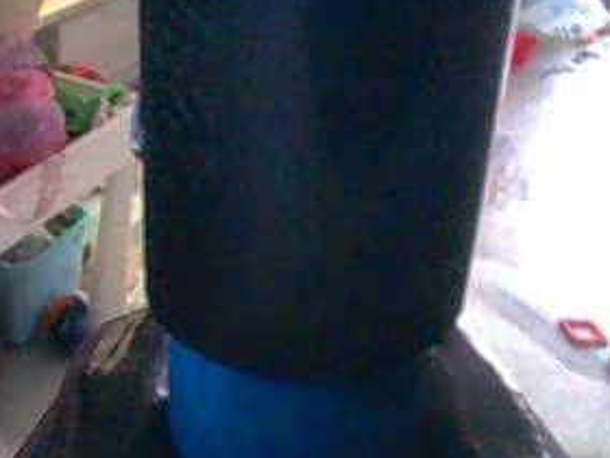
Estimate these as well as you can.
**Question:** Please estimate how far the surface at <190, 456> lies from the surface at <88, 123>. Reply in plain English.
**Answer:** Estimated: 44.2 inches.

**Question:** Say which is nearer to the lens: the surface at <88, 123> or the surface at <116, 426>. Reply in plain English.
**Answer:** Should be the surface at <116, 426>.

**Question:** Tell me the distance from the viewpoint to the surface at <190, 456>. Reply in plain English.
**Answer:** 2.5 inches from the camera.

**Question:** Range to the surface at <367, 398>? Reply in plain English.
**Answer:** Maybe 2.4 inches.

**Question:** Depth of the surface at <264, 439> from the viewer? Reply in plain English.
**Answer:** About 2.4 inches.

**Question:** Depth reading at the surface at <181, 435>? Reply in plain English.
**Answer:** Close to 2.5 inches.

